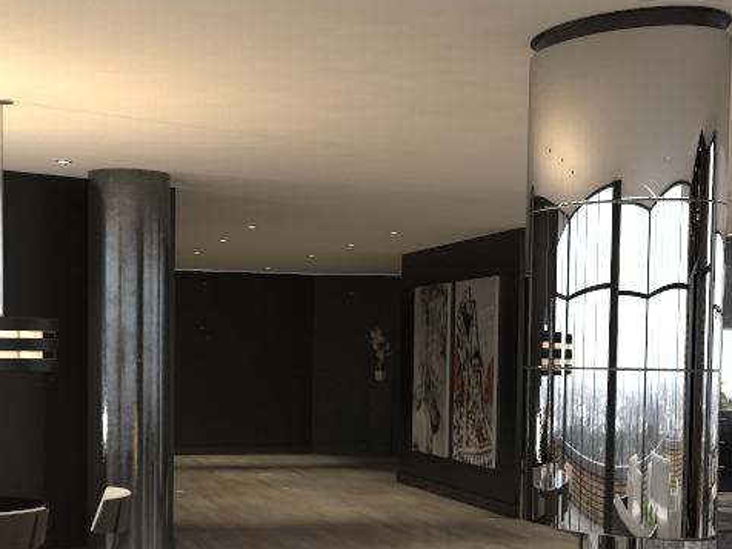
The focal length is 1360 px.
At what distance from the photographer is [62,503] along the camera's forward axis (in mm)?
9447

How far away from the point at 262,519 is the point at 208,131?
5.61 meters

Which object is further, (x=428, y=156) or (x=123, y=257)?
(x=123, y=257)

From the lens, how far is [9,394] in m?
9.26

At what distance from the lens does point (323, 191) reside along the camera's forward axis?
33.7 ft

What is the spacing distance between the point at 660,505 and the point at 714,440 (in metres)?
0.31

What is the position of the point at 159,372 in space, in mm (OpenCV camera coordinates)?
(-1406, 671, 9213)

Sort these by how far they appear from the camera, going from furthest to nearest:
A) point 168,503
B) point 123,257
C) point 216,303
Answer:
point 216,303, point 168,503, point 123,257

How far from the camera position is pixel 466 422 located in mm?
13879

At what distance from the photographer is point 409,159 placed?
336 inches

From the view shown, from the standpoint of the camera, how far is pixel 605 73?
16.1 ft

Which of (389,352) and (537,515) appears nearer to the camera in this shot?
(537,515)

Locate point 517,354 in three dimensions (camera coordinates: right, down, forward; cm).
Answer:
(142, 75, 1272)

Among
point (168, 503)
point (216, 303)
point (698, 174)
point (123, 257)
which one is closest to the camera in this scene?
point (698, 174)

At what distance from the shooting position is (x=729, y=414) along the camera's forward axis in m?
13.3

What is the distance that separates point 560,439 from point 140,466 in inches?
187

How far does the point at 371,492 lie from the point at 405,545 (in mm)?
4128

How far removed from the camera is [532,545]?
35.6 ft

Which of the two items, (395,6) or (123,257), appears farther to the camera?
(123,257)

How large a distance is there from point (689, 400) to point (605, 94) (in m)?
1.12

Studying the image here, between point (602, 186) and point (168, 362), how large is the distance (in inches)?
200

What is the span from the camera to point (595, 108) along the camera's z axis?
16.1ft

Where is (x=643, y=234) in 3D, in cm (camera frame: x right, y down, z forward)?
(97, -14, 478)
